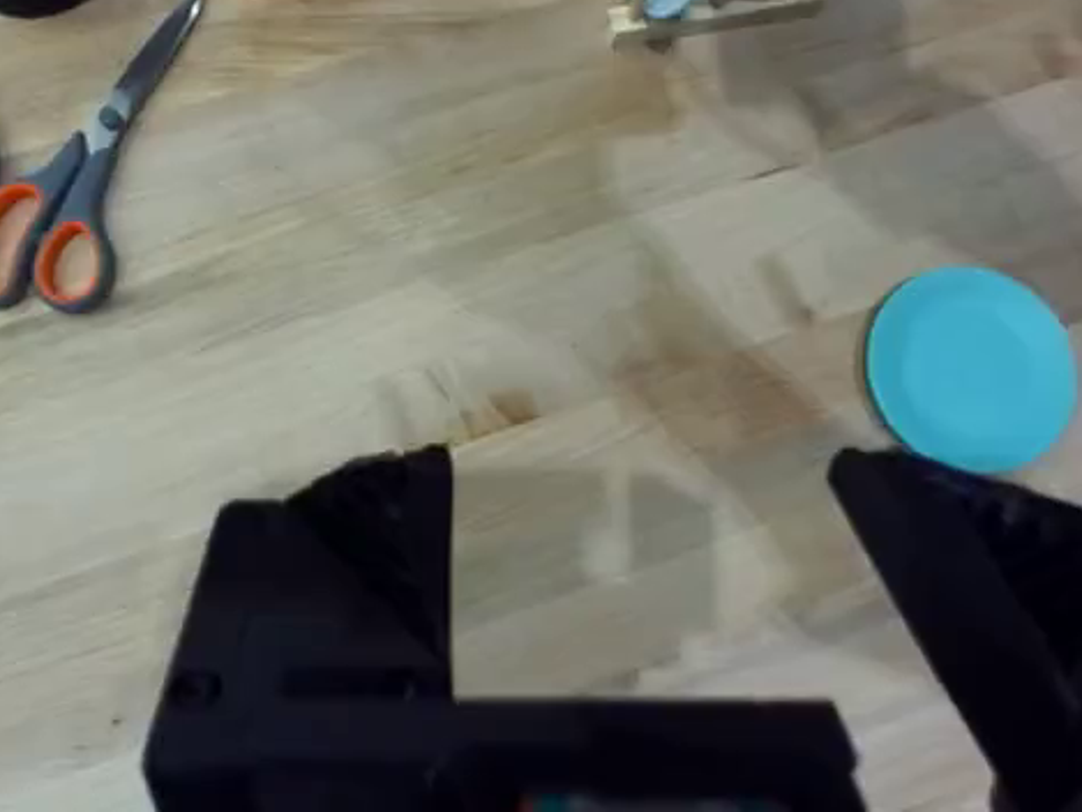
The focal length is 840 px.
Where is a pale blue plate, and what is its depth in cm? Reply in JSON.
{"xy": [970, 354], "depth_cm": 46.0}
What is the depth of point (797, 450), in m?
0.45
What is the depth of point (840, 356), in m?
0.46
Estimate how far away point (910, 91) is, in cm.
48.9
